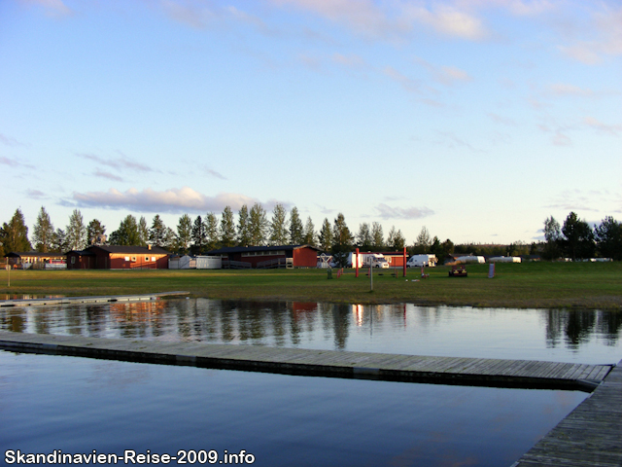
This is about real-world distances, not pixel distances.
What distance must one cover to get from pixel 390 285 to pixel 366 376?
3229cm

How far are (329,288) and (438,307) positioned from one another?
13971mm

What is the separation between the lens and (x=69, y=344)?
1648 centimetres

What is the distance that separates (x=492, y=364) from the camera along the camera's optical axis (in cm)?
1328

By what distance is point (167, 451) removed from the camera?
8.44 m

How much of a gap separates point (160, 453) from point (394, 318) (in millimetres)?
17135

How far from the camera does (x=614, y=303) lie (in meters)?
28.3

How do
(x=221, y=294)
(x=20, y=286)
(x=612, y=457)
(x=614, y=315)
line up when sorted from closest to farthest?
(x=612, y=457) → (x=614, y=315) → (x=221, y=294) → (x=20, y=286)

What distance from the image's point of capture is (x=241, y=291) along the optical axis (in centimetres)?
4016

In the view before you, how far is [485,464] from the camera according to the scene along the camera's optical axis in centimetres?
781

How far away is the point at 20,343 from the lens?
17.1m

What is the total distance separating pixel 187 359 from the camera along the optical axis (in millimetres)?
14703

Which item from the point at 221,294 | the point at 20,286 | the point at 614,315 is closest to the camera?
the point at 614,315

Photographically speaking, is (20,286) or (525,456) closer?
(525,456)

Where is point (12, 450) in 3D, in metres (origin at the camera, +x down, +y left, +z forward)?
(3.38, 4.65, 8.45)

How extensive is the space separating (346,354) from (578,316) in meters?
14.4

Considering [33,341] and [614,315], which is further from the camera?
[614,315]

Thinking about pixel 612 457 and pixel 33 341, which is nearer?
pixel 612 457

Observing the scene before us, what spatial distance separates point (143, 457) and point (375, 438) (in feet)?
12.0

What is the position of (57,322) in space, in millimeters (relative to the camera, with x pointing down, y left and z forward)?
(3876, 11036, 23703)

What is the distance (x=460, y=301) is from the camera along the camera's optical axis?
31.5 m

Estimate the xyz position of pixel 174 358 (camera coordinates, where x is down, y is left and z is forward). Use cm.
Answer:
(342, 374, 1488)

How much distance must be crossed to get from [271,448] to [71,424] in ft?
12.4
